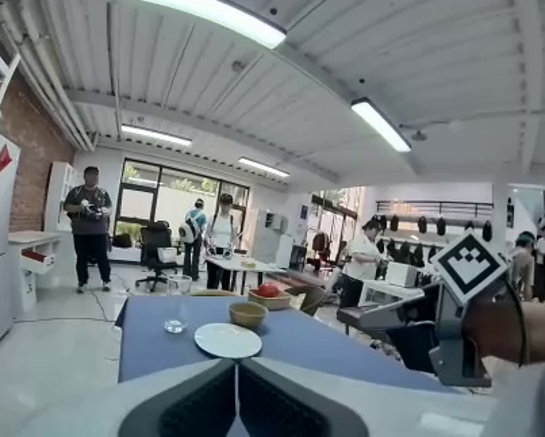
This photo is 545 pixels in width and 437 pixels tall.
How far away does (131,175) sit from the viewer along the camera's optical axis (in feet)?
13.441

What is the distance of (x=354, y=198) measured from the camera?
594.1cm

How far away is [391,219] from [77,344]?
4.501m

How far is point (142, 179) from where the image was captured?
4241mm

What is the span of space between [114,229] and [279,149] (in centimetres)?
410.1

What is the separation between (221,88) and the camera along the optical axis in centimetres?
251.4

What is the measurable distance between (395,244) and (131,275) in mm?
4746

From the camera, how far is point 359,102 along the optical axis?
2.003 m

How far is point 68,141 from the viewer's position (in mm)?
2778

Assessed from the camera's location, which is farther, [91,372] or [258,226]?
[258,226]

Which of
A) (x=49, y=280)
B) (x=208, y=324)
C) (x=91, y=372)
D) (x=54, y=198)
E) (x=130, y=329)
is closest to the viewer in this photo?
(x=130, y=329)

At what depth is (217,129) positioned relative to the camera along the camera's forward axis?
3387 mm

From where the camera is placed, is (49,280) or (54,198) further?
(54,198)

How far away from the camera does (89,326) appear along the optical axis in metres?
1.253

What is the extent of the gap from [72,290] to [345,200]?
20.831 feet

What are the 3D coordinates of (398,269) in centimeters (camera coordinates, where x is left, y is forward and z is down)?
(-155.2, 231.6, 56.6)

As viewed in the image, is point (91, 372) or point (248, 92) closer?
point (91, 372)

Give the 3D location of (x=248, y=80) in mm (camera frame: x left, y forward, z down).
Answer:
(241, 2360, -1709)

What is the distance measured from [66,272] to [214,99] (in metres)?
3.565

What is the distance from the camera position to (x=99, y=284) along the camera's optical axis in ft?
7.400

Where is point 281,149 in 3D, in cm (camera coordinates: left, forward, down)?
(-20.9, 422.2, -140.8)

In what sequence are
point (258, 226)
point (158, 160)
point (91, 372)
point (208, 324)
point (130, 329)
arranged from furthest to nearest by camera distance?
point (258, 226) > point (158, 160) > point (91, 372) > point (208, 324) > point (130, 329)

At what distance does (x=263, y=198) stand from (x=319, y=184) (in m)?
1.552
